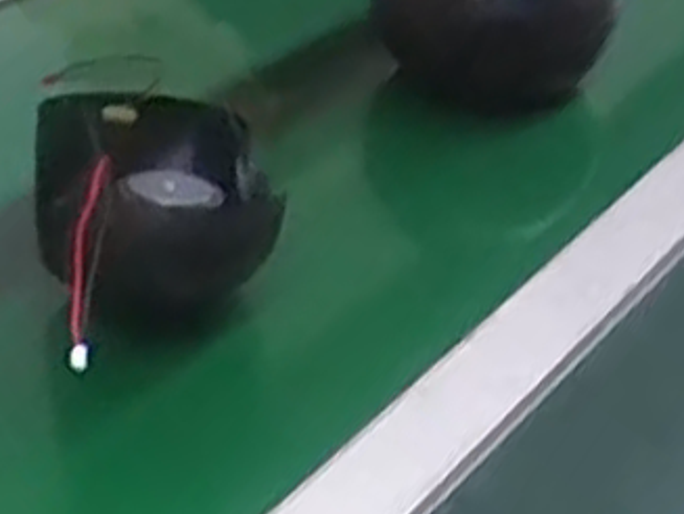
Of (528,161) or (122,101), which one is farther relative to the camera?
(528,161)

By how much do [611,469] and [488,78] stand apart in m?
0.274

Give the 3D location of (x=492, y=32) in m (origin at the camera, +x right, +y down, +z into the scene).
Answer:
(0.080, -0.119, 0.755)

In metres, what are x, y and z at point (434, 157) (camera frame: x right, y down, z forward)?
(0.052, -0.056, 0.803)

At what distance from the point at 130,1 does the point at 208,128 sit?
1.798 ft

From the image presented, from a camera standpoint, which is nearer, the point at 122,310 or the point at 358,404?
the point at 122,310

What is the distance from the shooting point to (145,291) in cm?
56.2

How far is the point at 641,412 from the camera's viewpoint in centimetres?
59.2

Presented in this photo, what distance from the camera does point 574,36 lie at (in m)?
0.778

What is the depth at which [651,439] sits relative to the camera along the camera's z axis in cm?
56.8

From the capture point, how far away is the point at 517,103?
0.773 m

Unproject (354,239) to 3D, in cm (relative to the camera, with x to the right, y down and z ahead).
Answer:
(0.8, -1.1, 85.0)

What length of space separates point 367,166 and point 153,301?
0.902ft

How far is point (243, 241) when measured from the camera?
566mm

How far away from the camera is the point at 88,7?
3.770 ft

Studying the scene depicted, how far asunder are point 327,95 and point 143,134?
0.611ft

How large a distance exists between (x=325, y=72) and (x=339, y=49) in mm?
19

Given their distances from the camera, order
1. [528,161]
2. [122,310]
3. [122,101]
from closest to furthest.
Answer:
[122,310] < [122,101] < [528,161]

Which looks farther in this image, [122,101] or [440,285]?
[440,285]

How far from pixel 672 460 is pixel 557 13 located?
0.292 m

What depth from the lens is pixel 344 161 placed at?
826mm

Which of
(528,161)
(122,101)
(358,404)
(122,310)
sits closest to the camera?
(122,310)

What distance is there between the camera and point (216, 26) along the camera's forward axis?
1078mm
